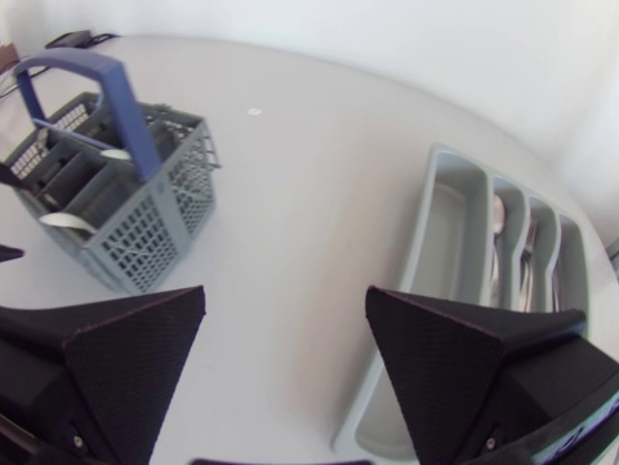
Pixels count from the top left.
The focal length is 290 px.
Compared with the point at 50,202, is the point at 185,93 closer to the camera? (Y/N)
N.
is the basket at pixel 139,206 nearer to camera compared to the point at 294,266
(Y/N)
Y.
Camera-wise, the point at 404,426 or the point at 479,155, which is closer?
The point at 404,426 is closer.
